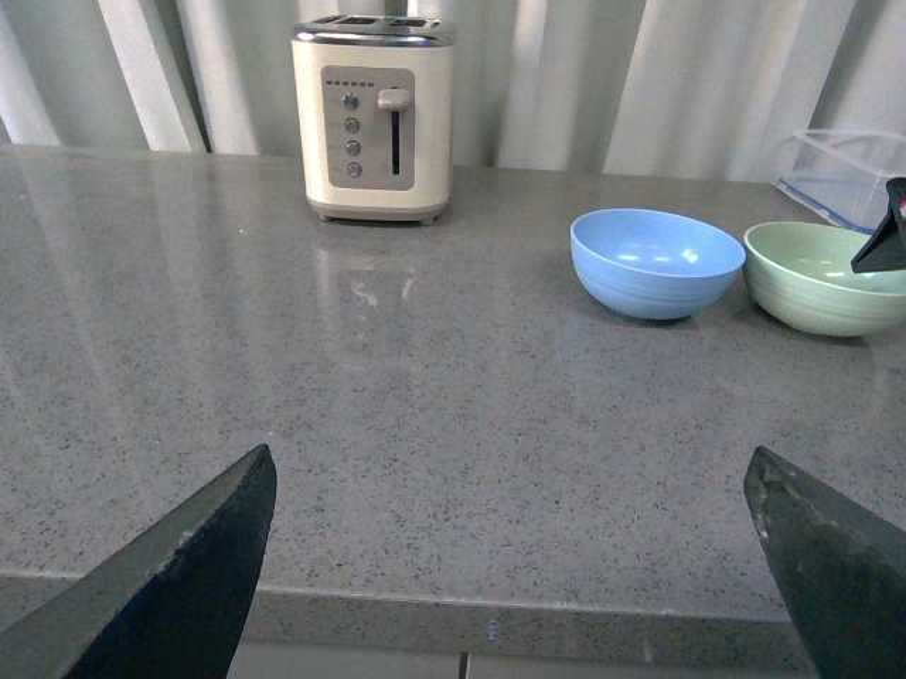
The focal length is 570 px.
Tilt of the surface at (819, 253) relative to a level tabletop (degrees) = 61
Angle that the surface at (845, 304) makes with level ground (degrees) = 76
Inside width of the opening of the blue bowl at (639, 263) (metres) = 0.124
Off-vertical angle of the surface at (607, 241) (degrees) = 26
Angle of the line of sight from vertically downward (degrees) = 59
